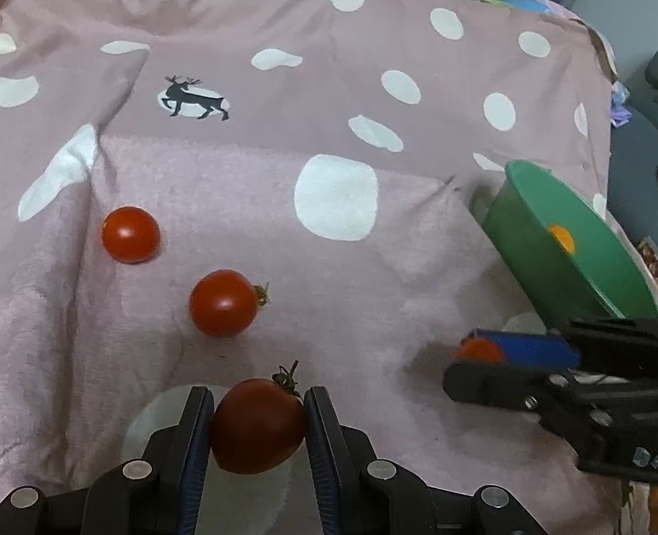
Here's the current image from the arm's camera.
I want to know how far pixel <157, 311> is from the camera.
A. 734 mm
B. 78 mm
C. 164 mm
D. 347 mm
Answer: C. 164 mm
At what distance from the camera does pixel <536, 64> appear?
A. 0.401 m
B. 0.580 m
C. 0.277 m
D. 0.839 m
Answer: B. 0.580 m
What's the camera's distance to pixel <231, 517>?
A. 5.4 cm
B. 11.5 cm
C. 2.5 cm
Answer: B. 11.5 cm
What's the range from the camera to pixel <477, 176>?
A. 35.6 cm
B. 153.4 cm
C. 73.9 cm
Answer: A. 35.6 cm
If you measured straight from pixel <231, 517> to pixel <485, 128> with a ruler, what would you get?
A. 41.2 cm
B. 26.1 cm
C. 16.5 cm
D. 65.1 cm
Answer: D. 65.1 cm
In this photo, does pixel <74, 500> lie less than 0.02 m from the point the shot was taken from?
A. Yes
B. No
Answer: B. No
